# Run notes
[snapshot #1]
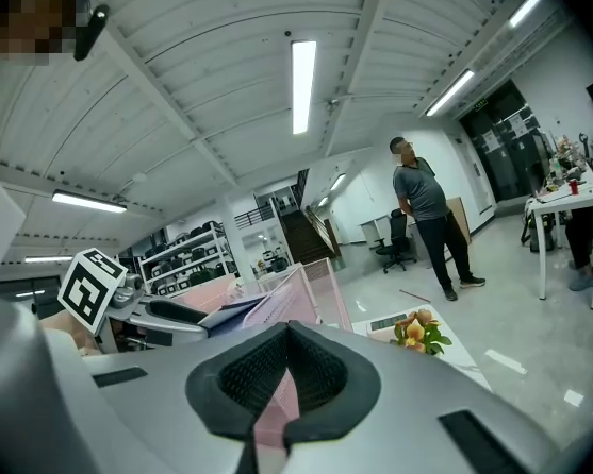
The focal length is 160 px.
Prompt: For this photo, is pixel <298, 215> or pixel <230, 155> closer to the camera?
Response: pixel <230, 155>

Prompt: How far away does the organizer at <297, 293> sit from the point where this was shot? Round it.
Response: ~0.4 m

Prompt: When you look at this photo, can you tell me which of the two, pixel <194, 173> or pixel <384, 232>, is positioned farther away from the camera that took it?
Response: pixel <384, 232>

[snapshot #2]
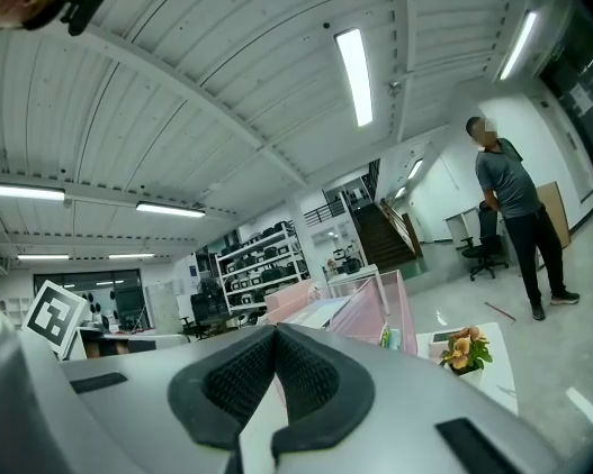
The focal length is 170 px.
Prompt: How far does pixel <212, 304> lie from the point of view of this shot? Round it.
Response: ~3.6 m

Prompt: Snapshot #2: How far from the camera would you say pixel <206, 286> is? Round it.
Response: ~4.0 m

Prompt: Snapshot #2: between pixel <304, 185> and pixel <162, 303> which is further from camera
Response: pixel <162, 303>

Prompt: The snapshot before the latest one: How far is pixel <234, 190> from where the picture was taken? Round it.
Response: ~3.1 m

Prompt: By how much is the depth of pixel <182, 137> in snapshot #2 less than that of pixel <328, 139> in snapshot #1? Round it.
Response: 1.2 m

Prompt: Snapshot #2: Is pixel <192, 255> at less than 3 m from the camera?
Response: no

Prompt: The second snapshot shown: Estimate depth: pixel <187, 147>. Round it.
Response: ~1.7 m

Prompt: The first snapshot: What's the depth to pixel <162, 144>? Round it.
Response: ~1.5 m

